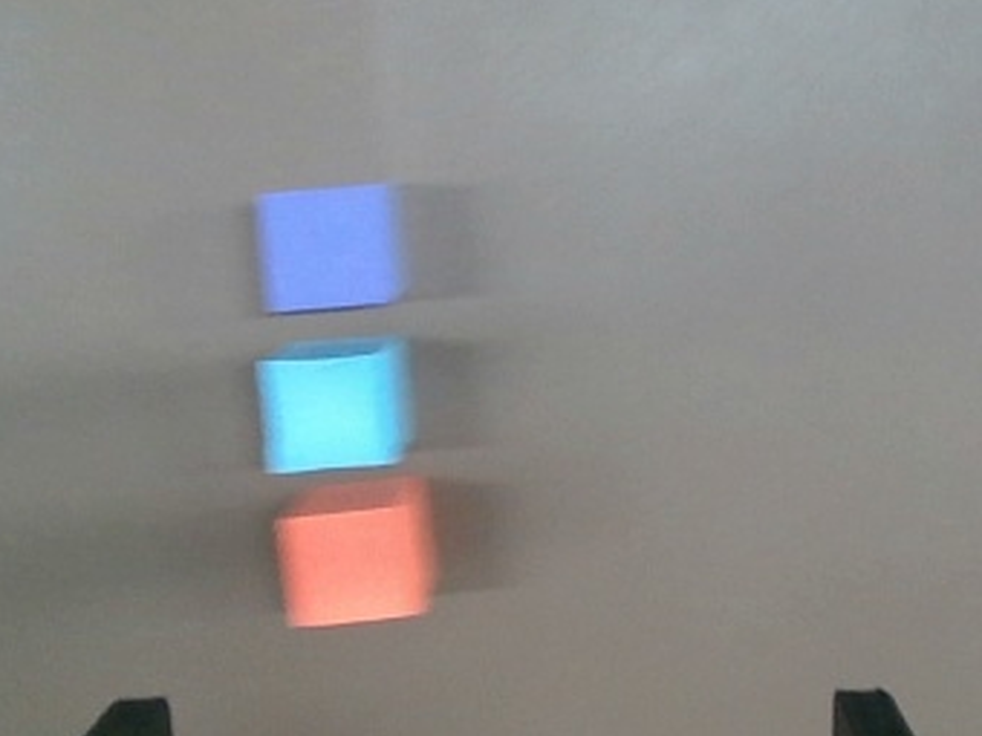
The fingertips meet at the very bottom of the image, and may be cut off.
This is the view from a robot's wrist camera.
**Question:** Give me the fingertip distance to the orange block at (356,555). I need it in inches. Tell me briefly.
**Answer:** About 17in.

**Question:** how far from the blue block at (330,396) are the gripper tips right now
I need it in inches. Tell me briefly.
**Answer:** About 17in straight-line.

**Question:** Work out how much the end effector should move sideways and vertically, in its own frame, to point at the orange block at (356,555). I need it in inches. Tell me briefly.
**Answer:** It's 4in to the left and 5in down.

